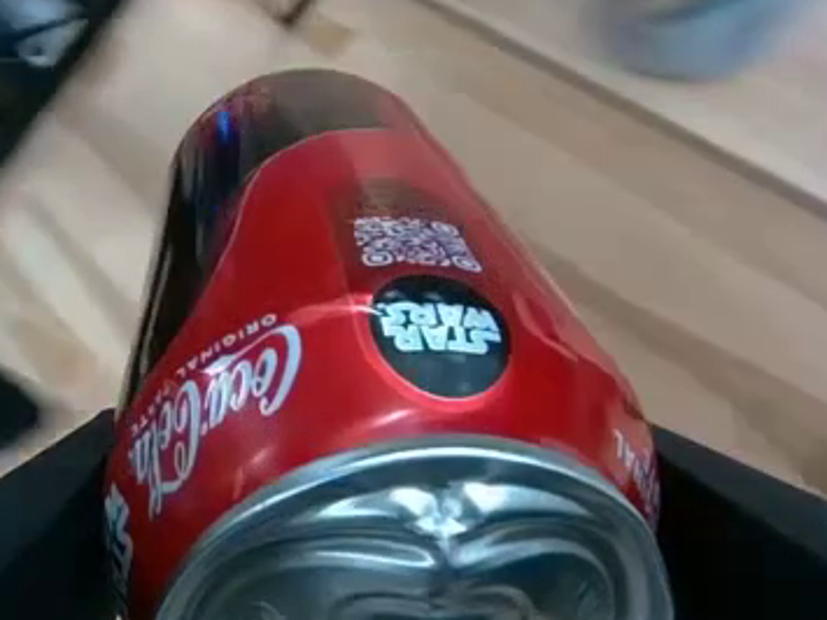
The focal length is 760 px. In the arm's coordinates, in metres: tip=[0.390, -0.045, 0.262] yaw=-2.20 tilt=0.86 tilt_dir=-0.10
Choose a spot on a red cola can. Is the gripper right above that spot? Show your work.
Red cola can: pixel (380, 485)
Spot straight below the gripper: (385, 451)
Gap right in the image: about 0.019 m
Gap up in the image: about -0.011 m
Image right, in the arm's axes = (cos(yaw), sin(yaw)) = (cos(-2.20), sin(-2.20)) = (-0.589, -0.808)
Image up, in the arm's axes = (-sin(yaw), cos(yaw)) = (0.808, -0.589)
Move = gap right * image right + gap up * image up = 0.019 * (-0.589, -0.808) + (-0.011) * (0.808, -0.589) = (-0.020, -0.009) m
Target = tip + move = (0.390, -0.045) + (-0.020, -0.009) = (0.370, -0.054) m
Distance to move = sqrt((-0.020)^2 + (-0.009)^2) = 0.022 m
Lined up (within 0.02 m)? 0.022 >= 0.02, so no
